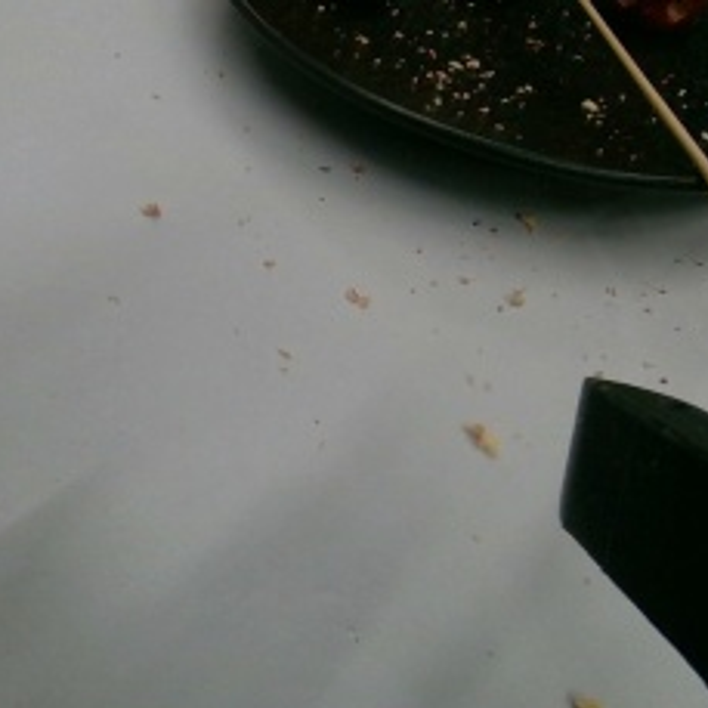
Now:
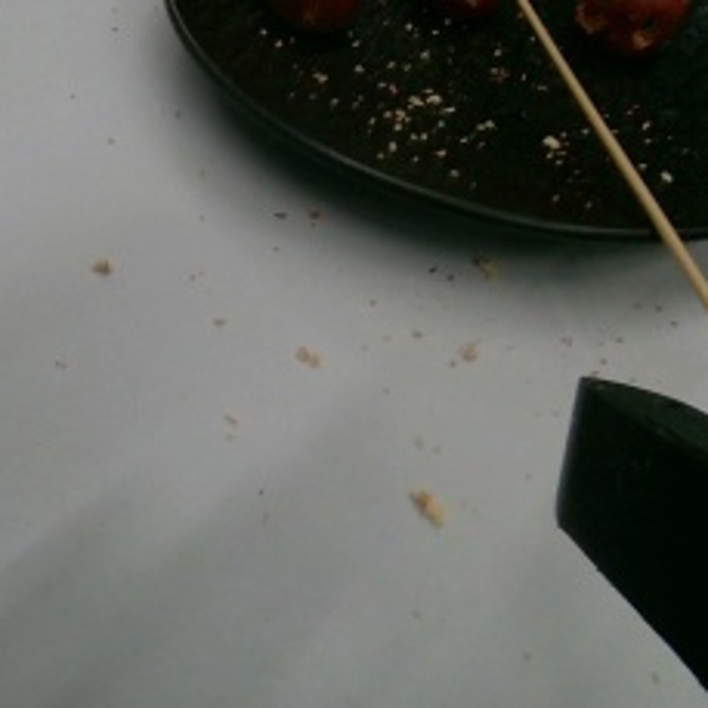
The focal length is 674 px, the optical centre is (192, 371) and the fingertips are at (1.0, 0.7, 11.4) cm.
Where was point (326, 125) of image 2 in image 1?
[371, 79]
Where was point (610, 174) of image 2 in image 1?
[653, 133]
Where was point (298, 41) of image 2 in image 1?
[339, 7]
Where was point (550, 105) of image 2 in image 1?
[587, 73]
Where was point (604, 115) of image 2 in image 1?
[649, 79]
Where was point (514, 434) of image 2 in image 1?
[563, 375]
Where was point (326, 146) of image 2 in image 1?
[374, 94]
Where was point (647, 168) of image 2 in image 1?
[689, 129]
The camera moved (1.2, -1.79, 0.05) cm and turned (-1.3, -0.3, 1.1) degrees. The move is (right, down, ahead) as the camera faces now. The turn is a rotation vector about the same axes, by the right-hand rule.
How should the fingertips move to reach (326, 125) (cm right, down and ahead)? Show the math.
Match in image 1: (371, 79)
Lens distortion: small
Without the rotation = (371, 79) rotated by (1.3, 0.3, -1.1) degrees = (371, 57)
Shift in y = 57 − 125 = -68 px
Pixels from centre = 57 − 371 = -314 px
Depth = (focal length × move down − pixels from centre × move ahead) / shift = (674 × (-1.79) − (-314) × 0.05) / (-68) = (-1206.46 − (-15.7)) / (-68) = -1190.76 / (-68) = 17.5 cm
Right of the camera = (x − centre x) × depth / focal length = (326 − 192) × 17.5 / 674 = 3.5 cm
Down from the camera = (y − centre y) × depth / focal length = (125 − 371) × 17.5 / 674 = -6.4 cm
Offset = (right, down, depth) − fingertips = (3.5, -6.4, 17.5) − (1.0, 0.7, 11.4) = (2.5, -7.1, 6.1) cm
Between the fingers? no
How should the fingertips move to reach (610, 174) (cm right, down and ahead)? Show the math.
Match in image 1: (653, 133)
Lens distortion: small
Without the rotation = (653, 133) rotated by (1.3, 0.3, -1.1) degrees = (657, 106)
Shift in y = 106 − 174 = -68 px
Pixels from centre = 106 − 371 = -265 px
Depth = (focal length × move down − pixels from centre × move ahead) / shift = (674 × (-1.79) − (-265) × 0.05) / (-68) = (-1206.46 − (-13.25)) / (-68) = -1193.21 / (-68) = 17.5 cm
Right of the camera = (x − centre x) × depth / focal length = (610 − 192) × 17.5 / 674 = 10.9 cm
Down from the camera = (y − centre y) × depth / focal length = (174 − 371) × 17.5 / 674 = -5.1 cm
Offset = (right, down, depth) − fingertips = (10.9, -5.1, 17.5) − (1.0, 0.7, 11.4) = (9.9, -5.8, 6.1) cm
Between the fingers? no
